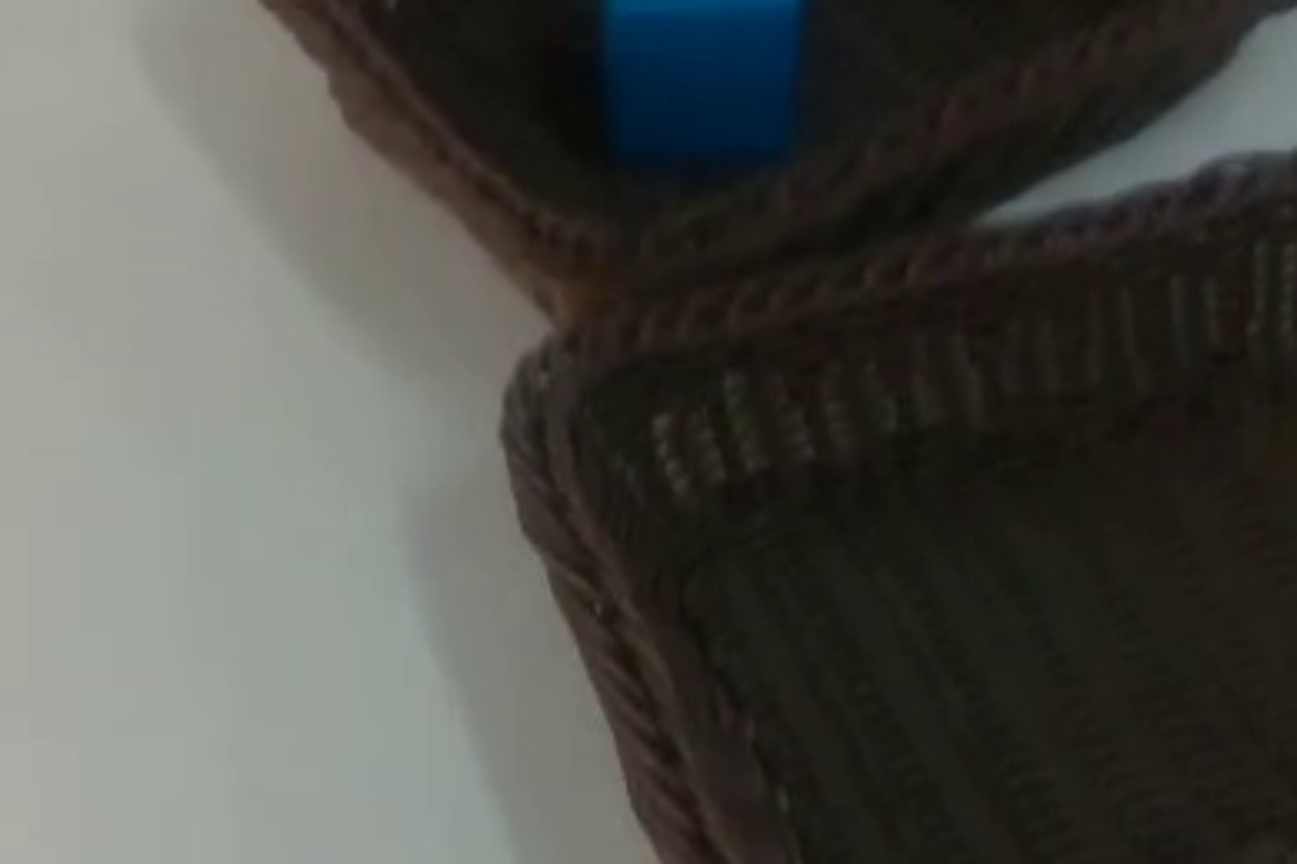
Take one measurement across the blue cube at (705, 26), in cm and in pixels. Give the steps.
Real span ≈ 5.0 cm
Edge pixels: (605, 26), (798, 26)
Span in pixels = 798 − 605 = 193 px
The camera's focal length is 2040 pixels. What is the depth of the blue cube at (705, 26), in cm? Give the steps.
Depth = focal length × real span ÷ span in pixels = 2040 × 5.0 ÷ 193 = 52.8 cm
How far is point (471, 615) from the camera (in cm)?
50.3
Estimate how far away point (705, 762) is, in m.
0.41
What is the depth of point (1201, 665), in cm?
49.0
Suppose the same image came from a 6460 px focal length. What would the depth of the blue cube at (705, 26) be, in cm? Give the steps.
Depth = focal length × real span ÷ span in pixels = 6460 × 5.0 ÷ 193 = 167.4 cm
